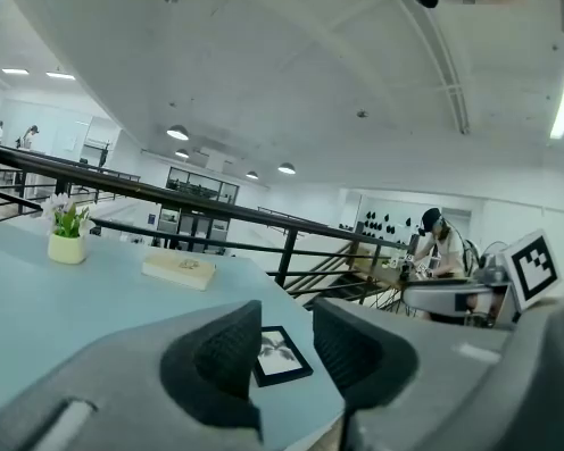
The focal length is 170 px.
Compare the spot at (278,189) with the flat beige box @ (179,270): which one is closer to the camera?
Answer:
the flat beige box @ (179,270)
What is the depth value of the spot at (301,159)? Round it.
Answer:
5.3 m
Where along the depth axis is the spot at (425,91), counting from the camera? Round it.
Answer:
1.8 m
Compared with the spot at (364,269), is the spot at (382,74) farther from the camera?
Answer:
yes
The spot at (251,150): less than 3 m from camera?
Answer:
no
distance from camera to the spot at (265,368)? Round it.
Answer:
0.3 m
